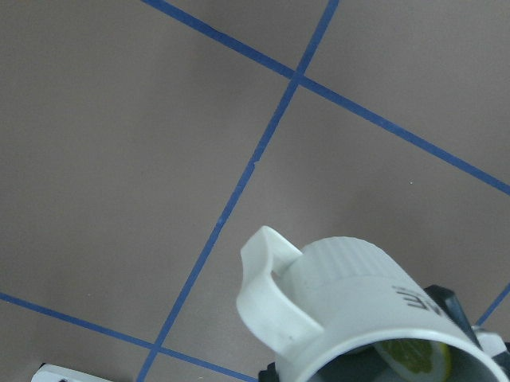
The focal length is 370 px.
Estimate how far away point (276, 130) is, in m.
0.407
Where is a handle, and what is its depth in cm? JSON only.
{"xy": [269, 314], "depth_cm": 14.5}
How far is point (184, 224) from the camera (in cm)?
44.0
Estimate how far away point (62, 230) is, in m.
0.434
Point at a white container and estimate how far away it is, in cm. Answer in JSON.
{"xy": [319, 302], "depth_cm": 15.8}
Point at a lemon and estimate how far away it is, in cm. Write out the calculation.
Position in the image: (418, 360)
Endpoints: (384, 360), (450, 360)
Apparent span = 450 - 384 = 66 px
Physical span: about 2.9 cm
Depth = focal length * physical span / apparent span = 370 * 2.9 / 66 = 16.3 cm
